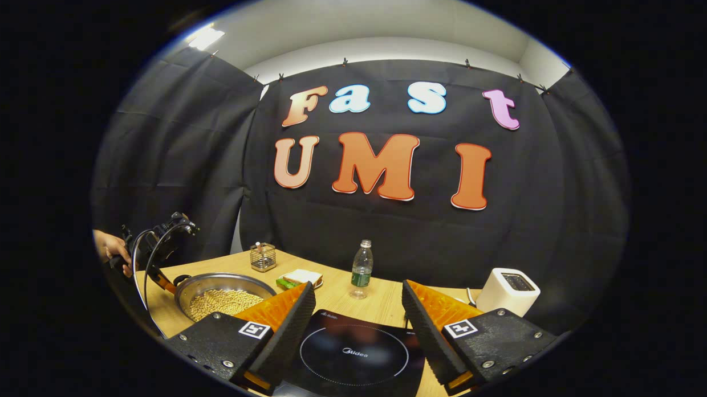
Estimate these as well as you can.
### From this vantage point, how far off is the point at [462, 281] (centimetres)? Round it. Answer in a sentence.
The camera is separated from the point at [462, 281] by 60 centimetres.

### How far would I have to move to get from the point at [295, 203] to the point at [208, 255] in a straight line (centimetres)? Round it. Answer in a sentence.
The Euclidean distance from the point at [295, 203] to the point at [208, 255] measures 68 centimetres.

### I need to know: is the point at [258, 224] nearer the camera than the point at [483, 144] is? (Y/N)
N

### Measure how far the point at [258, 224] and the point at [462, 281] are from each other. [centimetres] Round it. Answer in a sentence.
The Euclidean distance from the point at [258, 224] to the point at [462, 281] measures 111 centimetres.

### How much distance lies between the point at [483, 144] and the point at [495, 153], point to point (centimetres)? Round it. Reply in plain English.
Straight-line distance, the point at [483, 144] to the point at [495, 153]: 6 centimetres.

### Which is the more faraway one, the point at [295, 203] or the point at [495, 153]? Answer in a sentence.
Of the point at [295, 203] and the point at [495, 153], the more distant from the viewpoint is the point at [295, 203].

